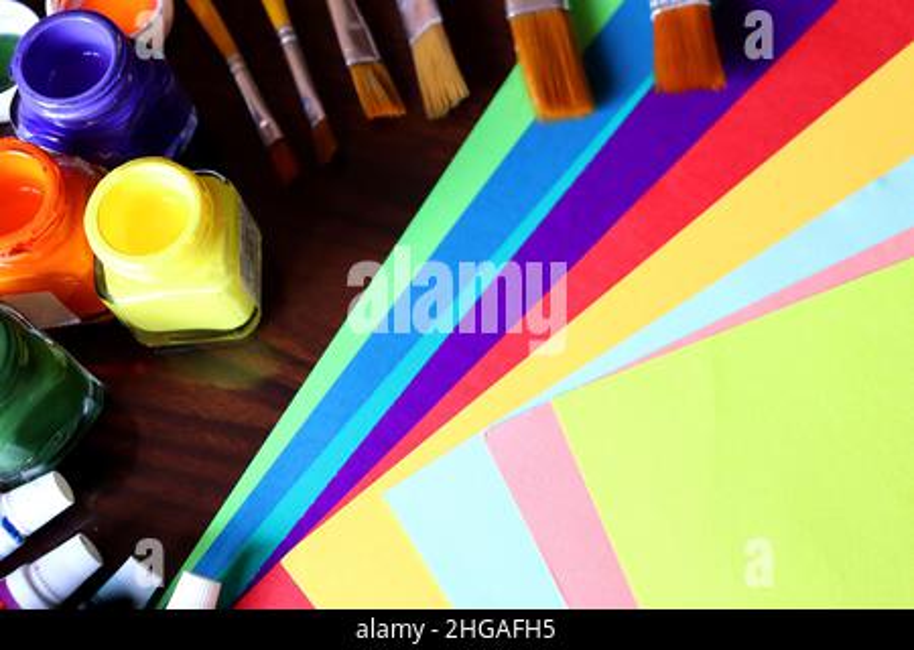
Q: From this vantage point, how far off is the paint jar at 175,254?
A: 38.2 cm
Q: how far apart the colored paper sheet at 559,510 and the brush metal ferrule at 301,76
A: 12.6 cm
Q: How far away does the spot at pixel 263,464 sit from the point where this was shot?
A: 41.4 cm
